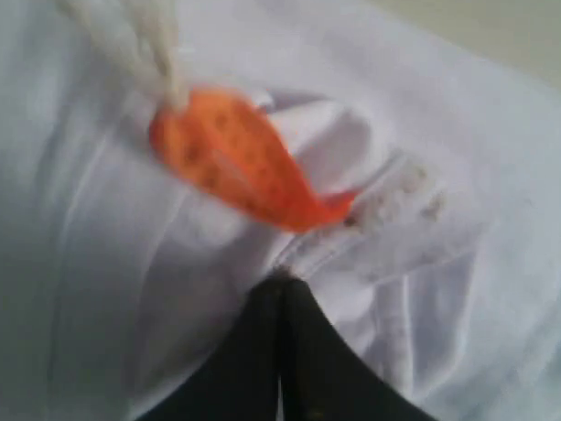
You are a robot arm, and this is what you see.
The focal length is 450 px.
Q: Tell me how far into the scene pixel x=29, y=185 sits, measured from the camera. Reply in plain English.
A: Pixel x=29, y=185 appears at a camera distance of 96 mm.
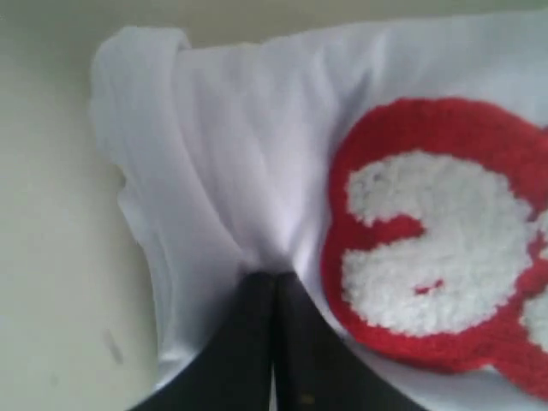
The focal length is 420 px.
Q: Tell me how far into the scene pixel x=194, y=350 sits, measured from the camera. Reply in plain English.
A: Pixel x=194, y=350 appears at a camera distance of 124 mm.
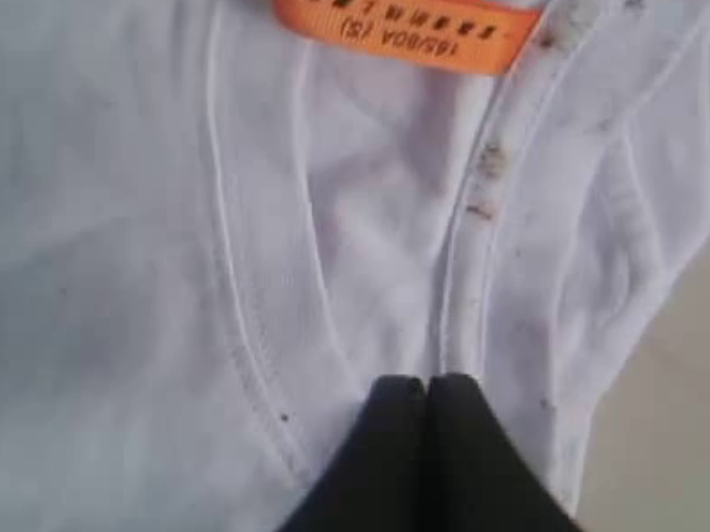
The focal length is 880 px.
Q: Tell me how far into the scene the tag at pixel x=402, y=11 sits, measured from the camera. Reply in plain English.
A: The tag at pixel x=402, y=11 appears at a camera distance of 187 mm.
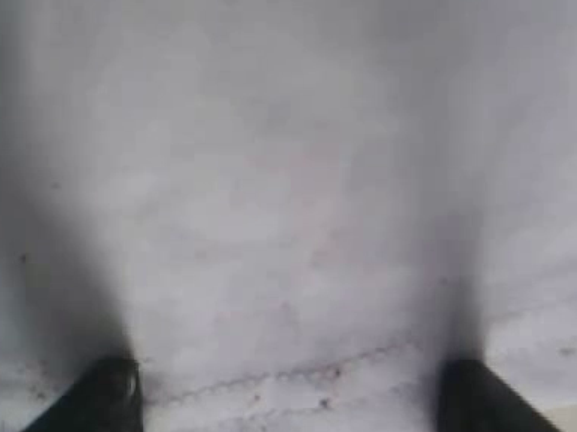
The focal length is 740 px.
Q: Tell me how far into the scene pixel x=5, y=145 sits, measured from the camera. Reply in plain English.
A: Pixel x=5, y=145 appears at a camera distance of 103 mm.
